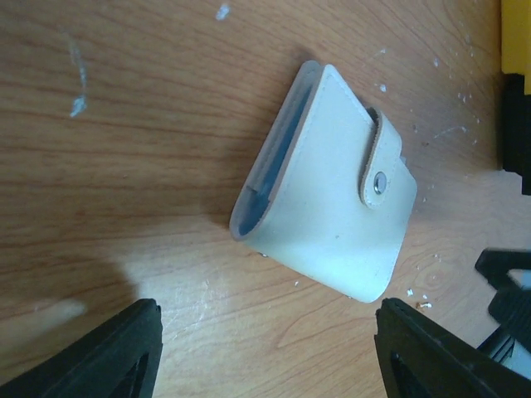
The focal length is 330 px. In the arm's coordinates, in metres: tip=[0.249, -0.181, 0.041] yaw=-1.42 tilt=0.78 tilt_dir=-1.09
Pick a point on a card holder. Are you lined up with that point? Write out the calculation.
Card holder: at (325, 201)
Going straight down, the gripper lands at: (209, 284)
Gap right in the picture: about 0.043 m
Gap up in the picture: about 0.028 m
Picture right, in the arm's axes = (cos(yaw), sin(yaw)) = (cos(-1.42), sin(-1.42)) = (0.150, -0.989)
Picture up, in the arm's axes = (-sin(yaw), cos(yaw)) = (0.989, 0.150)
Move = gap right * picture right + gap up * picture up = 0.043 * (0.150, -0.989) + 0.028 * (0.989, 0.150) = (0.034, -0.038) m
Goal = tip + move = (0.249, -0.181) + (0.034, -0.038) = (0.283, -0.219) m
Length of the move = sqrt(0.034^2 + (-0.038)^2) = 0.051 m
Lined up (within 0.02 m)? 0.051 >= 0.02, so no
